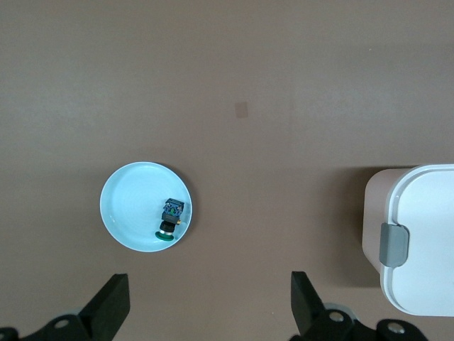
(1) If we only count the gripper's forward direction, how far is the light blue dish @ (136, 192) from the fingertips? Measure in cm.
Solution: Roughly 39.6 centimetres.
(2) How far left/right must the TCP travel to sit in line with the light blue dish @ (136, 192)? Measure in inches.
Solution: 7.1 inches left to line up with the light blue dish @ (136, 192).
